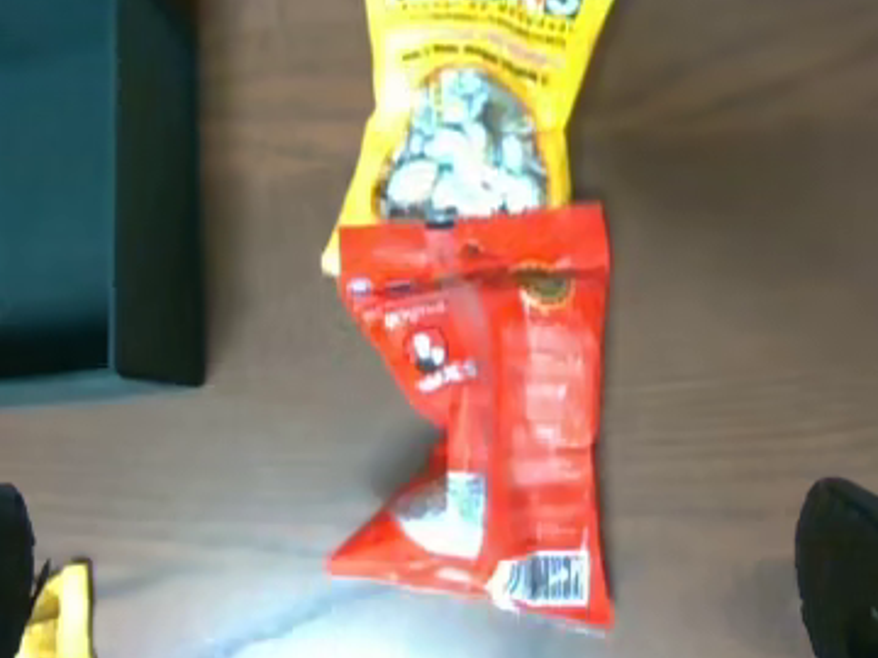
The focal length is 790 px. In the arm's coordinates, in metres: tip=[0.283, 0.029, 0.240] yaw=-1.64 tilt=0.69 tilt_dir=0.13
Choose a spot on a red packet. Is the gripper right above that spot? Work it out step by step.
Red packet: pixel (496, 417)
Spot straight below the gripper: (491, 485)
Gap right in the picture ≈ 0.002 m
Gap up in the picture ≈ 0.024 m
Picture right, in the arm's axes = (cos(yaw), sin(yaw)) = (cos(-1.64), sin(-1.64)) = (-0.069, -0.998)
Picture up, in the arm's axes = (-sin(yaw), cos(yaw)) = (0.998, -0.069)
Move = gap right × picture right + gap up × picture up = 0.002 × (-0.069, -0.998) + 0.024 × (0.998, -0.069) = (0.024, -0.004) m
New position = tip + move = (0.283, 0.029) + (0.024, -0.004) = (0.307, 0.025) m
Distance to move = √(0.024² + (-0.004)²) = 0.024 m
Lined up (within 0.02 m)? 0.024 ≥ 0.02, so no
